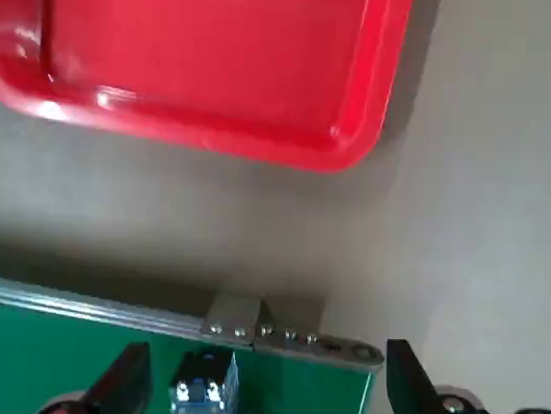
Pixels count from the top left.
Q: Distance of the point at 110,404 relative to the point at 76,36 in cm?
A: 25.3
Q: Of the point at 76,36 and the point at 110,404, which one is farther from the camera?
A: point at 76,36
Q: Depth-wise, which is further back, the point at 189,309 or the point at 164,408?
A: point at 189,309
Q: If you stretched a string from the point at 189,309 straight to the point at 100,206, how long would it be in cm?
A: 10.2
Q: In this picture, how far from the camera is the point at 493,222 in cm?
A: 28.5
Q: distance from camera to the point at 267,25 in cm?
A: 26.7
Q: What's the depth to the point at 100,206 in cm?
A: 30.3
